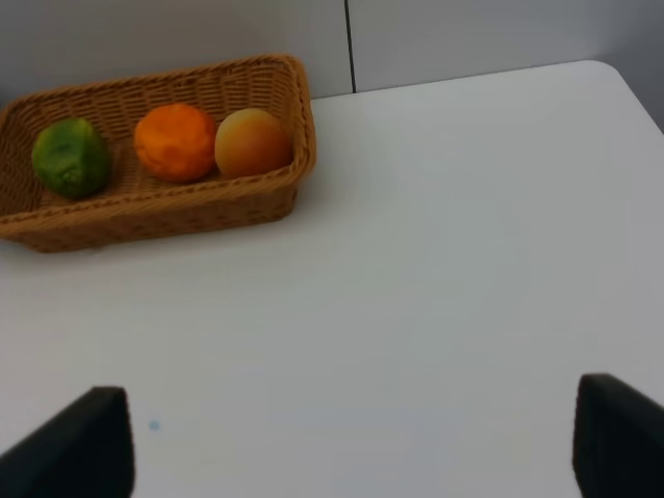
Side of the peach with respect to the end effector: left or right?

left

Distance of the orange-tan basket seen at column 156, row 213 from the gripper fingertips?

16.1 in

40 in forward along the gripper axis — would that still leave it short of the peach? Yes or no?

no

